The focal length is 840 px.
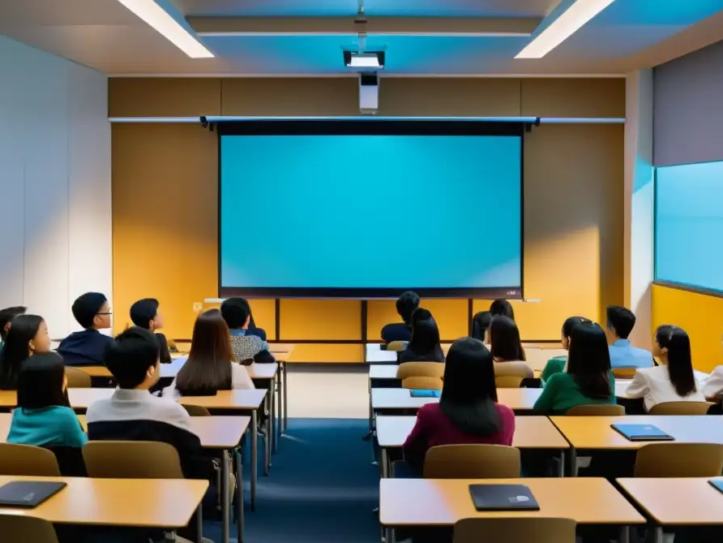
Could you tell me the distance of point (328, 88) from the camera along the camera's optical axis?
935cm

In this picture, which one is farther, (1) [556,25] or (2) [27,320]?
(1) [556,25]

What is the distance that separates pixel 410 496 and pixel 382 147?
6.74m

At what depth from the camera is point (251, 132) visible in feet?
30.6

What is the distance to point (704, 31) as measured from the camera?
276 inches

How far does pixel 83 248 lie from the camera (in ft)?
29.4

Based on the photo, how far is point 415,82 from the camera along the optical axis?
9350 mm

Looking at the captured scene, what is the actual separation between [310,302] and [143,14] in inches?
159

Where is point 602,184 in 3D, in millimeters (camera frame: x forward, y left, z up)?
(9436, -2730, 982)

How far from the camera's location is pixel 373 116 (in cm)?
931

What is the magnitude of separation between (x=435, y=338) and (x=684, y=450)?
2.53m

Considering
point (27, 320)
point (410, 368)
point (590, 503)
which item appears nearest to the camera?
point (590, 503)

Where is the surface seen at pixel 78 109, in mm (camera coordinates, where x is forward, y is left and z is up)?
(8774, 2950, 1680)

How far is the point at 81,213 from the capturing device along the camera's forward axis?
893 cm

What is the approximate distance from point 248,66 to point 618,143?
166 inches

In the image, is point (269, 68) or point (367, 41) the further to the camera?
point (269, 68)

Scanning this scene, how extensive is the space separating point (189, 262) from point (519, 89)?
422cm

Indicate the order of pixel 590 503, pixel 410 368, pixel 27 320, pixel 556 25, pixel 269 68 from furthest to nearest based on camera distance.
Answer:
pixel 269 68
pixel 556 25
pixel 410 368
pixel 27 320
pixel 590 503

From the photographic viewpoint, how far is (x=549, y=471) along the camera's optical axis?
4123 mm

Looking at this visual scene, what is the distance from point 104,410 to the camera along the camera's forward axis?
344cm

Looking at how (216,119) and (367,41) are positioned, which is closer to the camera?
(367,41)

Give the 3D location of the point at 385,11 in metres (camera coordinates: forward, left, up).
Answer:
(6.63, -0.19, 2.05)

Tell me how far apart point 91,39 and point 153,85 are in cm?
208
